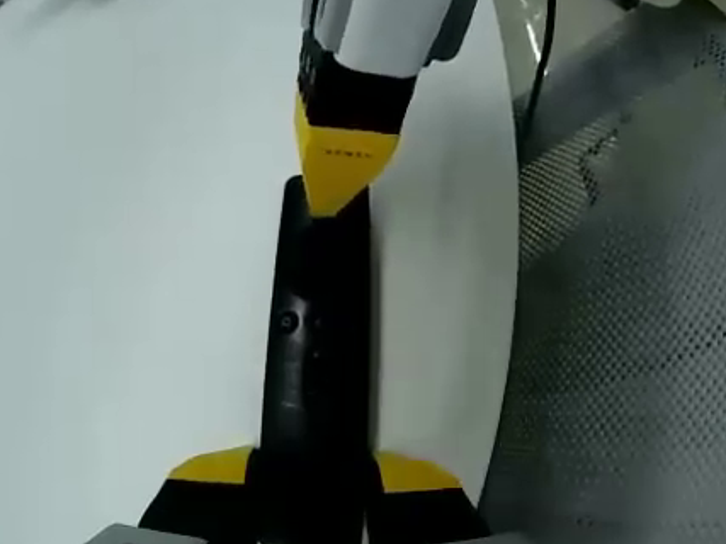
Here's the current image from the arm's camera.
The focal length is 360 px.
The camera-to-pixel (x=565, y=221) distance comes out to 0.168 m.
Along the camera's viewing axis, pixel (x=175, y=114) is 0.181 m out.
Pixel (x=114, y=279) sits 0.140 m from the camera.
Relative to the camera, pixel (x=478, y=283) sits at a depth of 0.158 m.
